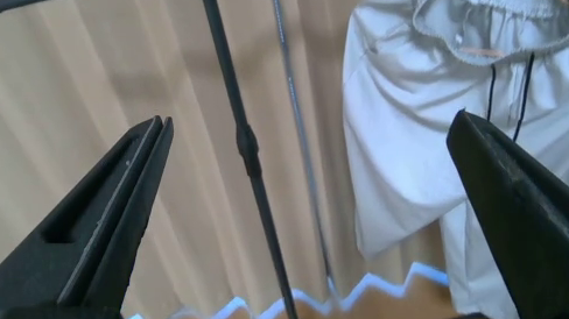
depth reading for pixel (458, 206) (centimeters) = 62.8
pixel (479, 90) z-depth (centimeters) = 51.8
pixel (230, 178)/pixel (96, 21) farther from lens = pixel (230, 178)
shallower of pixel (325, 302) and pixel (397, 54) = pixel (397, 54)
